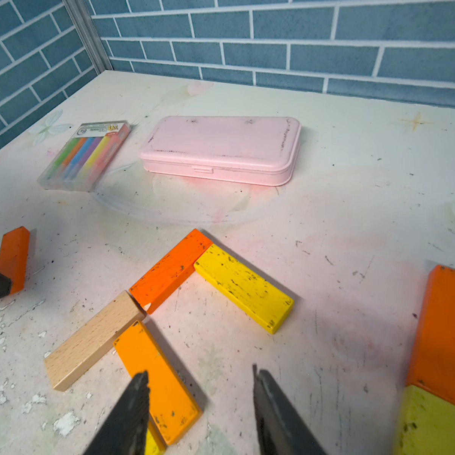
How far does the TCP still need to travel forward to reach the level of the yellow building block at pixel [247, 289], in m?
0.115
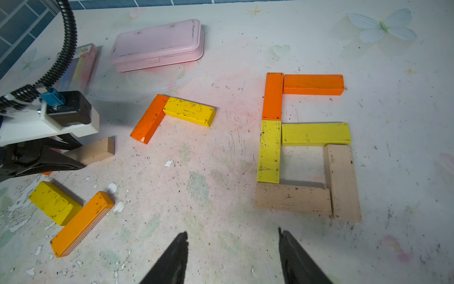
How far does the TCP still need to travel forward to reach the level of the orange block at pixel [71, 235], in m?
0.085
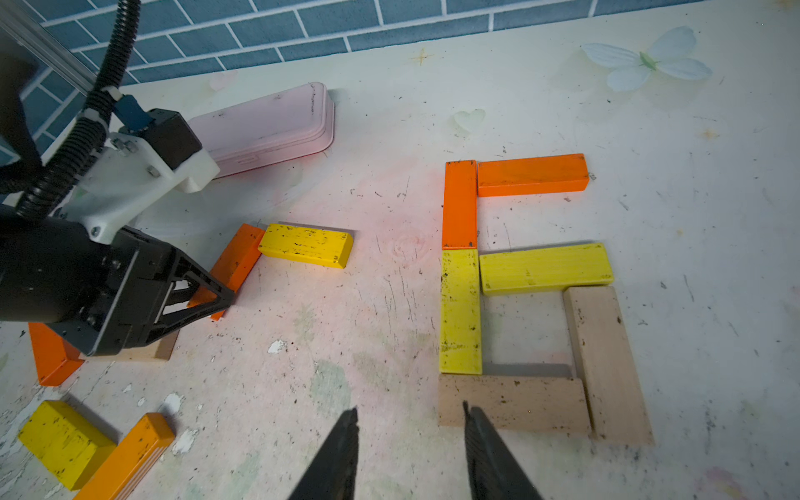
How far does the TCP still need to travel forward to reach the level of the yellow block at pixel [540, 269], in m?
0.124
